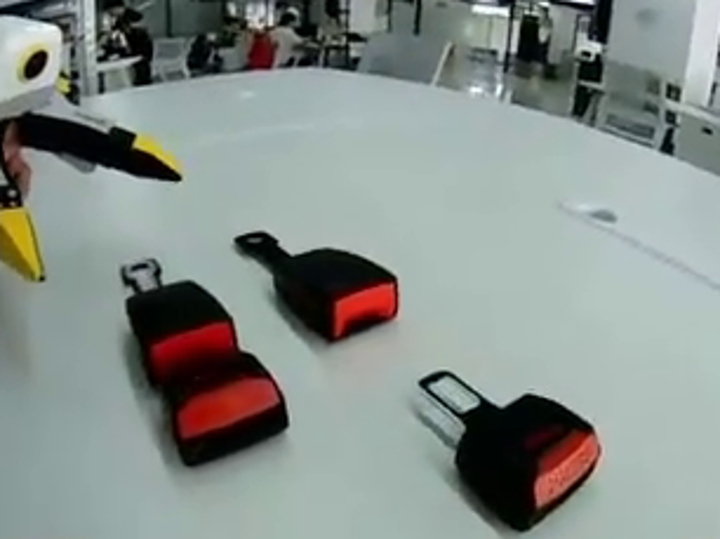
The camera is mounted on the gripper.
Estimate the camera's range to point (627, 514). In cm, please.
18.1cm
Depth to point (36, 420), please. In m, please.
0.216m
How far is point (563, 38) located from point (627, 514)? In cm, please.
564.9cm
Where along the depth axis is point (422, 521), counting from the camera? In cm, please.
18.1cm
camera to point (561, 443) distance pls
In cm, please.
18.5cm
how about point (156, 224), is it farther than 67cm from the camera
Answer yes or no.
no
